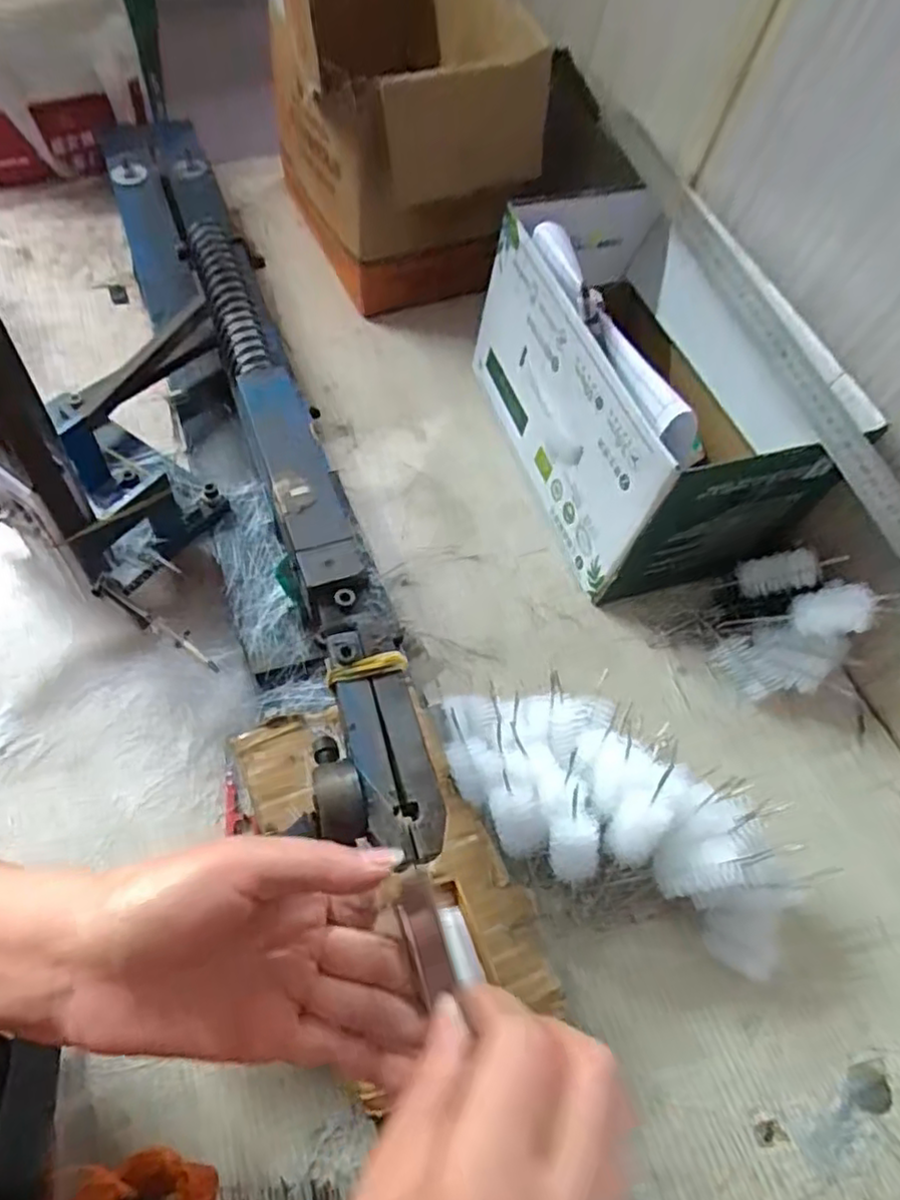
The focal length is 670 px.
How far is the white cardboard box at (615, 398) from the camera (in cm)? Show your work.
Opposite edges: (519, 201), (731, 567)
Physical size ≈ 32.2 cm
Apparent size = √((731 - 519)² + (567 - 201)²) = 423 px
Depth = focal length · physical size / apparent size = 670 · 32.2 / 423 = 51.0 cm
